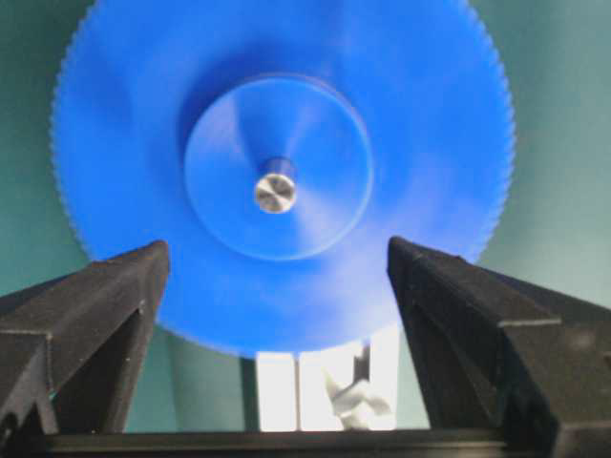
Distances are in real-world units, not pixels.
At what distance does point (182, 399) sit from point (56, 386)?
8.11 inches

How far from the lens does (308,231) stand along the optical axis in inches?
7.94

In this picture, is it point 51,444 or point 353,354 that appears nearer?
point 51,444

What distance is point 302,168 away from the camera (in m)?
0.193

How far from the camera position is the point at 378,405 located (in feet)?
0.857

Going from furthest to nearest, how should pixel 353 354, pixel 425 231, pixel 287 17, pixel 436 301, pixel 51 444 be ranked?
pixel 353 354
pixel 425 231
pixel 287 17
pixel 436 301
pixel 51 444

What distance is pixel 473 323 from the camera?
106 mm

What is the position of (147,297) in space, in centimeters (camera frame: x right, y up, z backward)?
(-3.5, -1.7, -14.6)

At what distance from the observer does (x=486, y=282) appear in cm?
12.1

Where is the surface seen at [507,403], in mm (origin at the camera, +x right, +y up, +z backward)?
(33, -28, -94)

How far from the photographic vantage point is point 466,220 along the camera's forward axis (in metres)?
0.207

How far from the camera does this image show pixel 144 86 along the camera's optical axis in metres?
0.193

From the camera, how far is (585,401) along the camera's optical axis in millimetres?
84

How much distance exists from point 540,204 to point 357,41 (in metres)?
0.123

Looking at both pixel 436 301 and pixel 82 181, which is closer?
pixel 436 301

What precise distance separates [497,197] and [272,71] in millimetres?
86

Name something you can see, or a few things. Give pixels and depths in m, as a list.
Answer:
- silver aluminium rail (305, 391): 0.269 m

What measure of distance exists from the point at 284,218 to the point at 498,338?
0.110 metres
